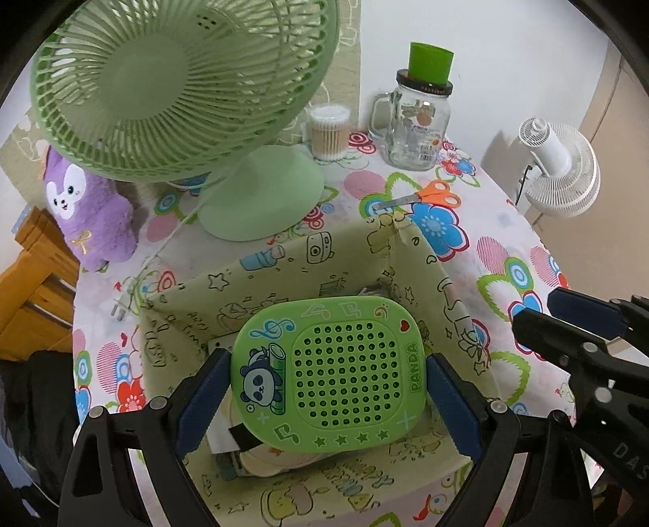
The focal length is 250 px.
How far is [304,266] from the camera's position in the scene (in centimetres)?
15.7

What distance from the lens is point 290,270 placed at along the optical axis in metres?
0.155

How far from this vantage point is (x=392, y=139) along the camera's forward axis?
28.9 centimetres

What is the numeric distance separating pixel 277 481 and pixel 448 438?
0.118 meters

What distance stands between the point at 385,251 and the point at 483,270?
0.154 m

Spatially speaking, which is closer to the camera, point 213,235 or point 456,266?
point 456,266

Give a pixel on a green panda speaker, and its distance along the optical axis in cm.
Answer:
[333,373], 10.5 cm

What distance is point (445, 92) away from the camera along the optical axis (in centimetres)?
20.4

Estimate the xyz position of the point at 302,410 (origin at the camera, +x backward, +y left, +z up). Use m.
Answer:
(-0.099, 0.011, -0.056)

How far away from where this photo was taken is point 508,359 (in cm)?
19.9

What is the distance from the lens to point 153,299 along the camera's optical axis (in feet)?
0.442

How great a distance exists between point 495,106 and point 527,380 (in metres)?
0.615

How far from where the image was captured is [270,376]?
0.103m

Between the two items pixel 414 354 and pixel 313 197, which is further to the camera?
pixel 313 197

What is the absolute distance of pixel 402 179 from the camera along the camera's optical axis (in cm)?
31.1

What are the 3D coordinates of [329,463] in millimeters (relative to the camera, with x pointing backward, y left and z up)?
(-147, -2, -132)

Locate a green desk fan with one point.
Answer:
(170,81)

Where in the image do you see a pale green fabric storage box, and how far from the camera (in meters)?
[284,264], 0.149 meters

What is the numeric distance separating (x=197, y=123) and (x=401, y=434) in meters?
0.196

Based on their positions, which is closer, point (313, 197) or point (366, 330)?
point (366, 330)
